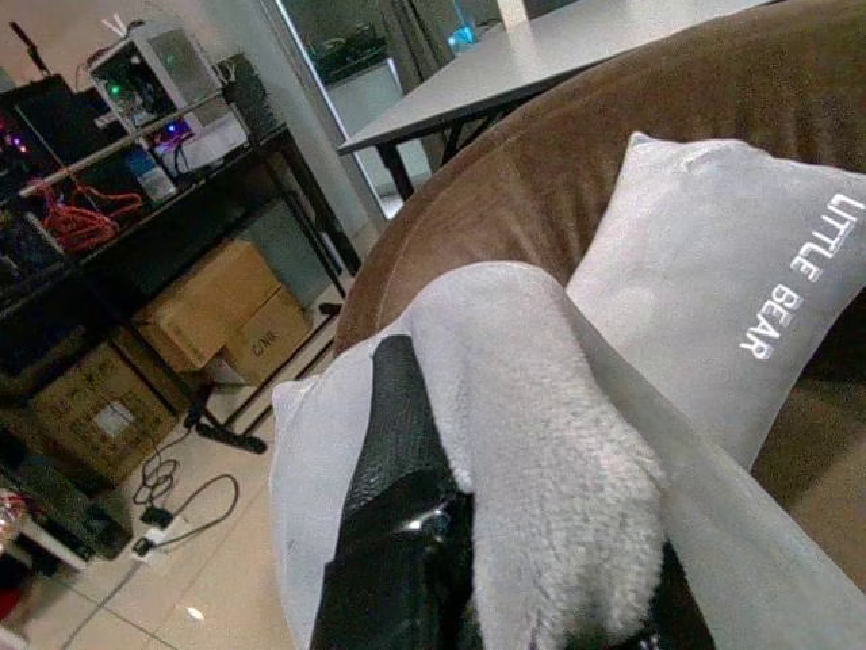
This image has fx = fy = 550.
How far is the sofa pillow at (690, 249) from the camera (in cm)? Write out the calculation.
Actual span: about 23.1 cm
Opposite edges: (611, 199), (824, 333)
Span in pixels = sqrt((824 - 611)^2 + (333 - 199)^2) = 252 px
Distance = focal length * actual span / span in pixels = 550 * 23.1 / 252 = 50.4 cm
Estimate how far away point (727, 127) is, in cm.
58.5
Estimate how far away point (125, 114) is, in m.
1.860
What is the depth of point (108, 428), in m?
1.820
